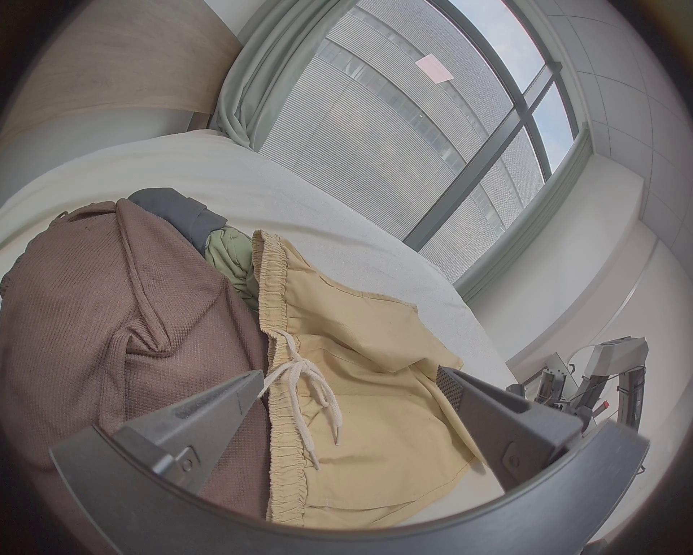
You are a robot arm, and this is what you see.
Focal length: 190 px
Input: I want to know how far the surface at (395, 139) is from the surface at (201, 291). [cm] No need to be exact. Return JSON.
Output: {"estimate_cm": 132}
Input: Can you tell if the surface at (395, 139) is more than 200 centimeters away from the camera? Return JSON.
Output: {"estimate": false}
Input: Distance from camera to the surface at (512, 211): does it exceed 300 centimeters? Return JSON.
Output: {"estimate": false}
